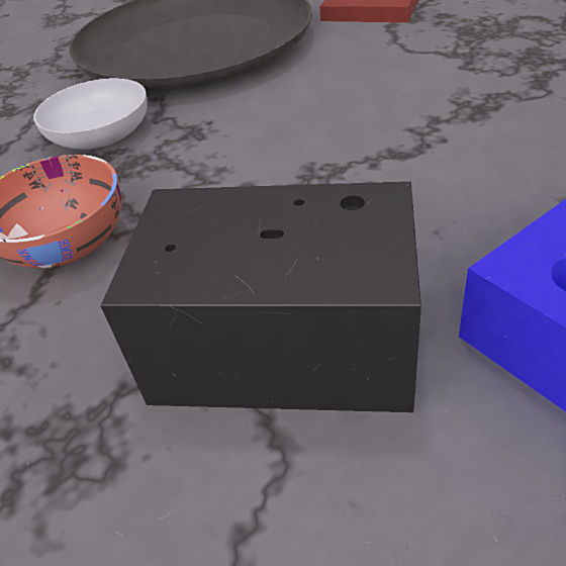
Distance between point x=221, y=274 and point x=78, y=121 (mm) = 300
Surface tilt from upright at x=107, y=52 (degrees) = 73
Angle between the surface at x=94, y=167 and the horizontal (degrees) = 86
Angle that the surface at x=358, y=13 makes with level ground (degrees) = 90
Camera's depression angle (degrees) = 43
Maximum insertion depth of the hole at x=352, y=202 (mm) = 5
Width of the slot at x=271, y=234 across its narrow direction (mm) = 5
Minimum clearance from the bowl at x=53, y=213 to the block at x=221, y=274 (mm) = 50
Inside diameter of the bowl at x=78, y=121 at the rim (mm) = 81
